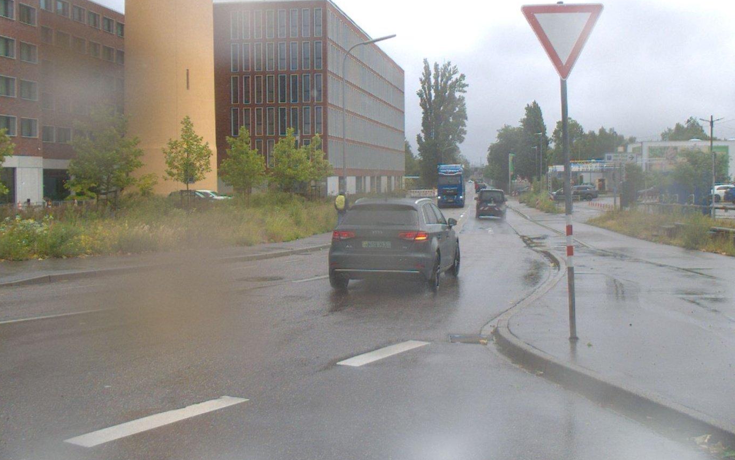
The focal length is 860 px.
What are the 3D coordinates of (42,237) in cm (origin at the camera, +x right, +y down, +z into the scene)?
(-710, 15, 1890)

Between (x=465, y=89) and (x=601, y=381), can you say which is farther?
(x=465, y=89)

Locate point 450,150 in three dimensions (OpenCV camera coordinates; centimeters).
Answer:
(85, -77, 876)

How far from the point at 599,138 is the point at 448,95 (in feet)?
120

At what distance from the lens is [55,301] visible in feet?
39.2

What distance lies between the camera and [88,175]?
126 feet

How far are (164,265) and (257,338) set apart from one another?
32.5ft

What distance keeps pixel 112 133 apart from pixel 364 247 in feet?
86.6

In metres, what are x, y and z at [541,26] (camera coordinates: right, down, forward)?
(1.75, -1.94, 8.62)

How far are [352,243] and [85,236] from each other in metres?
8.63

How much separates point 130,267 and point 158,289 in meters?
4.18

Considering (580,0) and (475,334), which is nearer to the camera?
(580,0)

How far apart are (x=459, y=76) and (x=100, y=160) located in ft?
100

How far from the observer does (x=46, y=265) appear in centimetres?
1889

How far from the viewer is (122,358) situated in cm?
774

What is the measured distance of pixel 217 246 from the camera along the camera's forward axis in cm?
2371

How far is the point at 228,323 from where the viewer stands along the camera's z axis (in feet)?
33.0

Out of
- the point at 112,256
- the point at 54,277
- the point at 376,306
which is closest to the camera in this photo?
the point at 376,306

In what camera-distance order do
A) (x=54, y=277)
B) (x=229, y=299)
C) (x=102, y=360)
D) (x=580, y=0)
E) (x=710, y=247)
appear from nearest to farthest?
(x=102, y=360) → (x=580, y=0) → (x=229, y=299) → (x=54, y=277) → (x=710, y=247)

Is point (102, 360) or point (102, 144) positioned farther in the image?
point (102, 144)

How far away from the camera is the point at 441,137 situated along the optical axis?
29.2 ft

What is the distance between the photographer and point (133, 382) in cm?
689

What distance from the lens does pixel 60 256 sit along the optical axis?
18798mm
